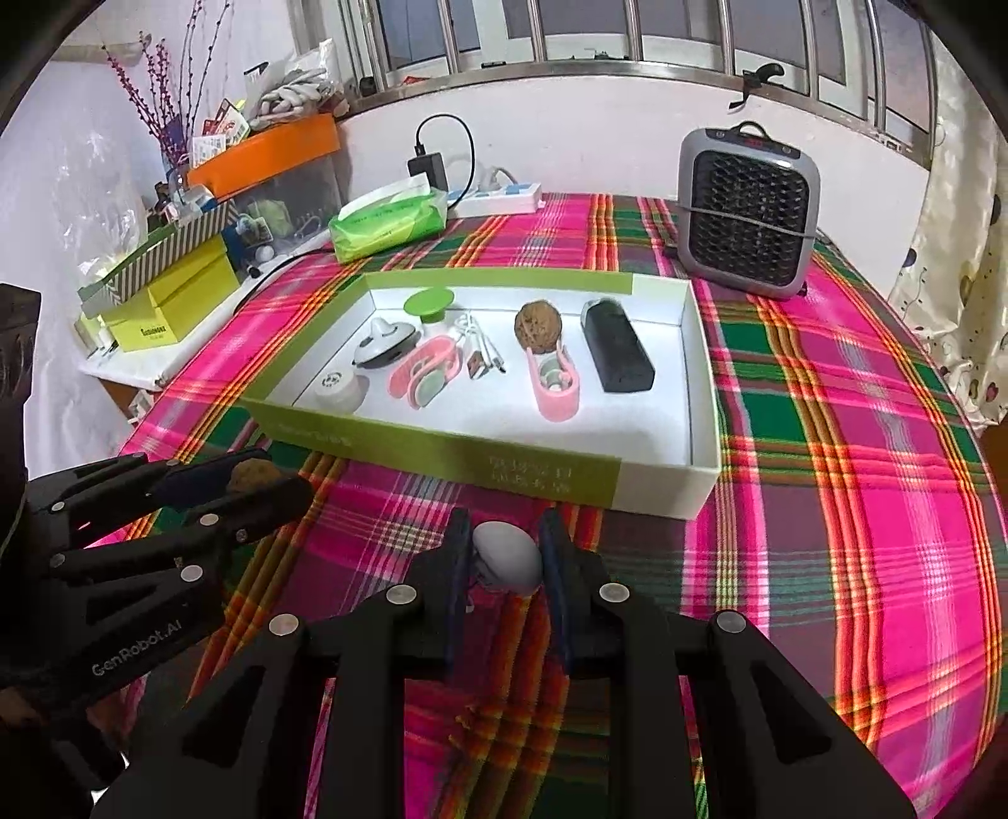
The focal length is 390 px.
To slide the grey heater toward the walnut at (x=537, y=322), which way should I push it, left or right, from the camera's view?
Left.

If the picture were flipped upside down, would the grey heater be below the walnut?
Yes.

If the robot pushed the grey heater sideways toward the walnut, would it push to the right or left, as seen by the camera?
Left.

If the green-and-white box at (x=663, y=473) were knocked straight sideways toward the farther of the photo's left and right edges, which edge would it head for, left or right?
Left.

